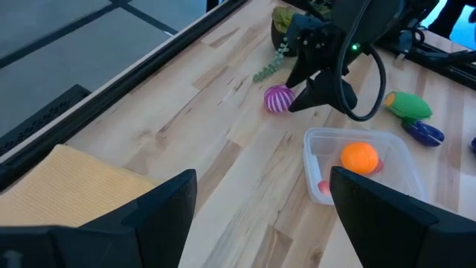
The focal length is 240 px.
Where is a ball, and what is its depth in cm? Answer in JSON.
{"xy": [278, 94], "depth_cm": 42.8}
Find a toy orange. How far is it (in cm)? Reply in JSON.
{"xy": [359, 156], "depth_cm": 37.1}
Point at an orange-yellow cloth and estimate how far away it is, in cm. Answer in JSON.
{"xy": [73, 188], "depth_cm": 29.5}
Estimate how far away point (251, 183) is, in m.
0.371
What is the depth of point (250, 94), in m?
0.468
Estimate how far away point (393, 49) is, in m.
0.605
